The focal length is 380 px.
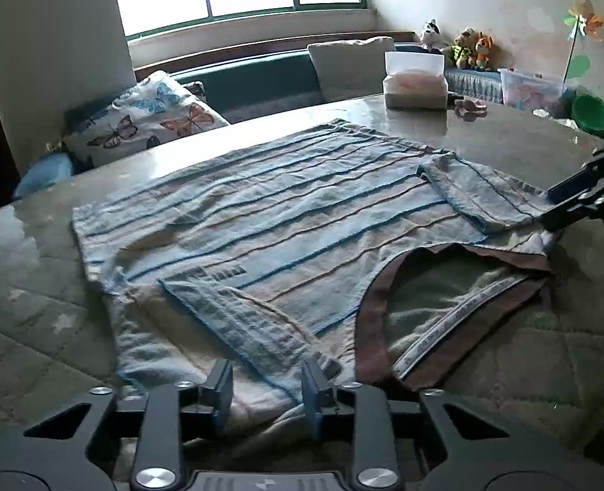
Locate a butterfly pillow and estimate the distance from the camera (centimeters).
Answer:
(146,116), 149.8 centimeters

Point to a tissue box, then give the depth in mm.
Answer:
[415, 85], 664 mm

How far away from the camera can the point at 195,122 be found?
1571 mm

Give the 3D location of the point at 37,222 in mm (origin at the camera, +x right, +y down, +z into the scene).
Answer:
(-363, -38, 436)

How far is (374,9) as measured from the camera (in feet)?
8.938

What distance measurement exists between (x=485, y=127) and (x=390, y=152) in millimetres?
230

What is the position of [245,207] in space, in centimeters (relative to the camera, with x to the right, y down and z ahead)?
(-5.6, -3.8, 37.7)

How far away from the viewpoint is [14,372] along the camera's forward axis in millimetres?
206

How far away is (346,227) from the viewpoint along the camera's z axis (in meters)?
0.317

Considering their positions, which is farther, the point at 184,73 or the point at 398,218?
the point at 184,73

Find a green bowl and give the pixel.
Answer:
(593, 111)

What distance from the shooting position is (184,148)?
0.591m

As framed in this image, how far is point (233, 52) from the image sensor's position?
2187mm

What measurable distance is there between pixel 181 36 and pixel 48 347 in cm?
260.5

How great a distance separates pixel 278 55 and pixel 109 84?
3.139ft

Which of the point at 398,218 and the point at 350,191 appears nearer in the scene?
the point at 398,218

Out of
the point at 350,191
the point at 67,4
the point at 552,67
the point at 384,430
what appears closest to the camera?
the point at 384,430

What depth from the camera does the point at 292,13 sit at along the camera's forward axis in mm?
2506

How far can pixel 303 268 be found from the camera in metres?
0.272

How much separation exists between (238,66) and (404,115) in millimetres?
1513

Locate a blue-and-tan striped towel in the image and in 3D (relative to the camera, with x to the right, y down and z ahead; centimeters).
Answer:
(264, 225), at (-3.3, -1.8, 34.1)
